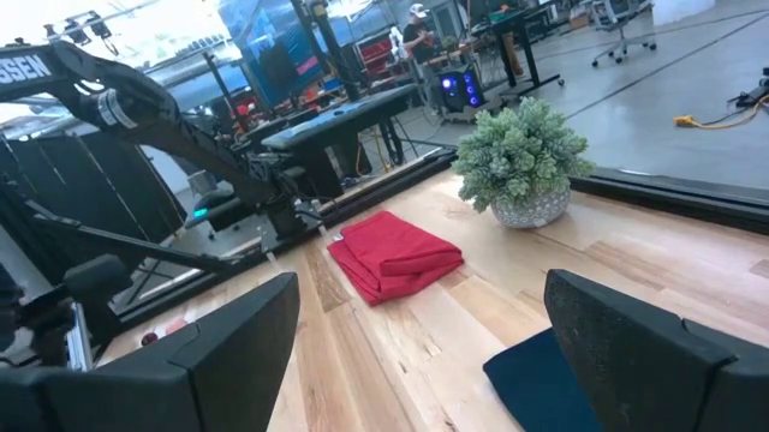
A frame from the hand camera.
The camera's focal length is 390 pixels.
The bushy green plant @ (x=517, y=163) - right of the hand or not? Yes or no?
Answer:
yes
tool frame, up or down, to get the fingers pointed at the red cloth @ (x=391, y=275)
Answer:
To aim directly at the red cloth @ (x=391, y=275), the end effector must shift, in its own frame, down.
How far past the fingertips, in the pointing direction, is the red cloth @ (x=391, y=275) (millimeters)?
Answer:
Roughly 312 millimeters ahead of the tips.
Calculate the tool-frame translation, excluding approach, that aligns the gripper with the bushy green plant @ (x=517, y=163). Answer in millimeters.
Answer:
It's 124 millimeters right and 33 millimeters down in the gripper's frame.
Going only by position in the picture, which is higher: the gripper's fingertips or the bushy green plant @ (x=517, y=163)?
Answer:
In the picture, the bushy green plant @ (x=517, y=163) appears higher than the gripper's fingertips.
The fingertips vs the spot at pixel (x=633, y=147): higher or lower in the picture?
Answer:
The fingertips are lower in the picture.
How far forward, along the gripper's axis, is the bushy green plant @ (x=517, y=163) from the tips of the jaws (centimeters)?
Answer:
Something like 30.0 centimeters.
